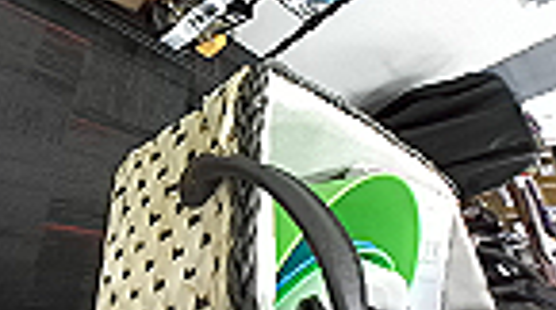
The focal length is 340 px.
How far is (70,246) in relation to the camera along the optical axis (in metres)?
0.844

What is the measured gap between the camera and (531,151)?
1332 mm

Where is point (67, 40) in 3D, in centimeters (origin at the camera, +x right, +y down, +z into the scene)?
(-66.0, -36.1, 105.7)

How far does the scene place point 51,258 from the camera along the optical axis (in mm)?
803

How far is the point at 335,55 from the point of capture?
5.782 feet

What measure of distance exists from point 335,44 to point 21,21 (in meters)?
1.263

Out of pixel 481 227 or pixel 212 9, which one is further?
pixel 481 227

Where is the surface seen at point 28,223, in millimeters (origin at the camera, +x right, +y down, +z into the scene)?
(-601, 166, 795)

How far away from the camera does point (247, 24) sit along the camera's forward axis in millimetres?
1581

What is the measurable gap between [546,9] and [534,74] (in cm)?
50.4

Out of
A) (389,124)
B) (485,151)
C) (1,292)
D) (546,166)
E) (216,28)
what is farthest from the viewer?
(546,166)

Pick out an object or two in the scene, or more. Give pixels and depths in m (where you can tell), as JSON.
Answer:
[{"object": "dark grey carpet floor", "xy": [28, 120], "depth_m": 0.886}, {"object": "cream woven basket", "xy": [174, 258]}]

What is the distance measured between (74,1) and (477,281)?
3.514ft

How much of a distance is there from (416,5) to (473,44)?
16.91 inches

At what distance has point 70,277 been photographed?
0.817 meters

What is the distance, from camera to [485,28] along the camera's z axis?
1656 mm

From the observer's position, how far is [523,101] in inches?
85.47

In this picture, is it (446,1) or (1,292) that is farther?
(446,1)
